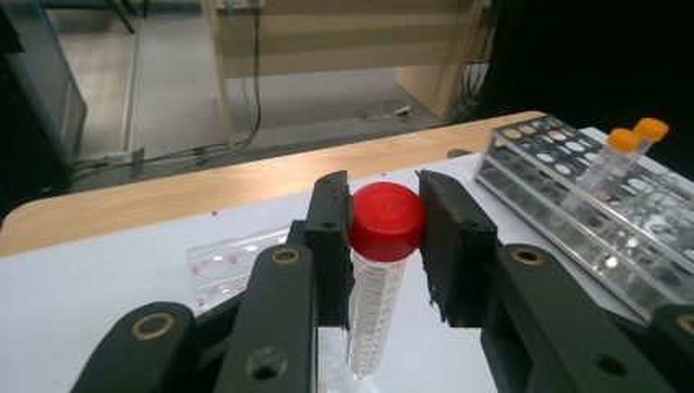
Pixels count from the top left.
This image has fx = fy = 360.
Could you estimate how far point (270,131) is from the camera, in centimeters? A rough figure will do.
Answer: Estimated at 179 centimeters.
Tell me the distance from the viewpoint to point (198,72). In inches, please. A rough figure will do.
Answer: 89 inches, roughly.
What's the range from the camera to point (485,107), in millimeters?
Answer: It's roughly 1488 millimeters from the lens.
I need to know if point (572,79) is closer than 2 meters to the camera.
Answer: yes
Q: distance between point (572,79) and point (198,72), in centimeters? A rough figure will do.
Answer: They're about 205 centimeters apart.
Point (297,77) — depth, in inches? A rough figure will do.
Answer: It's roughly 91 inches from the lens.
